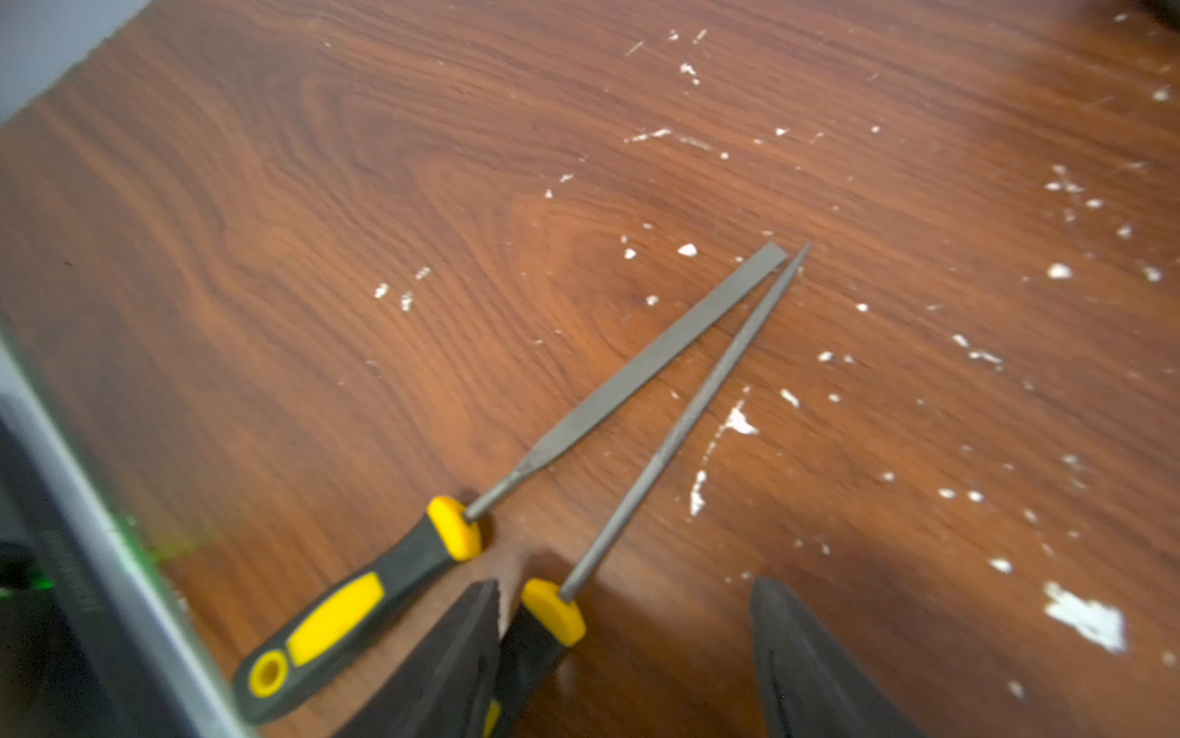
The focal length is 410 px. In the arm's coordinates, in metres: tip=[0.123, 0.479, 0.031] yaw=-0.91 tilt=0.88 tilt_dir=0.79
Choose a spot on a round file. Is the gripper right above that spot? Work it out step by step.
Round file: at (684, 416)
Going straight down, the gripper lands at: (607, 602)
Error right in the picture ≈ 0.022 m
Error up in the picture ≈ 0.043 m
Picture right, in the arm's axes = (cos(yaw), sin(yaw)) = (cos(-0.91), sin(-0.91)) = (0.614, -0.790)
Picture up, in the arm's axes = (-sin(yaw), cos(yaw)) = (0.790, 0.614)
Move = error right · picture right + error up · picture up = 0.022 · (0.614, -0.790) + 0.043 · (0.790, 0.614) = (0.047, 0.009) m
Target = tip + move = (0.123, 0.479) + (0.047, 0.009) = (0.170, 0.488) m
Distance to move = √(0.047² + 0.009²) = 0.048 m
Lined up (within 0.02 m)? 0.048 ≥ 0.02, so no
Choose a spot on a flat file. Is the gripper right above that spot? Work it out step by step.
Flat file: at (639, 369)
Going straight down, the gripper lands at: (607, 602)
Error right in the picture ≈ 0.010 m
Error up in the picture ≈ 0.057 m
Picture right, in the arm's axes = (cos(yaw), sin(yaw)) = (cos(-0.91), sin(-0.91)) = (0.614, -0.790)
Picture up, in the arm's axes = (-sin(yaw), cos(yaw)) = (0.790, 0.614)
Move = error right · picture right + error up · picture up = 0.010 · (0.614, -0.790) + 0.057 · (0.790, 0.614) = (0.051, 0.027) m
Target = tip + move = (0.123, 0.479) + (0.051, 0.027) = (0.174, 0.506) m
Distance to move = √(0.051² + 0.027²) = 0.058 m
Lined up (within 0.02 m)? 0.058 ≥ 0.02, so no
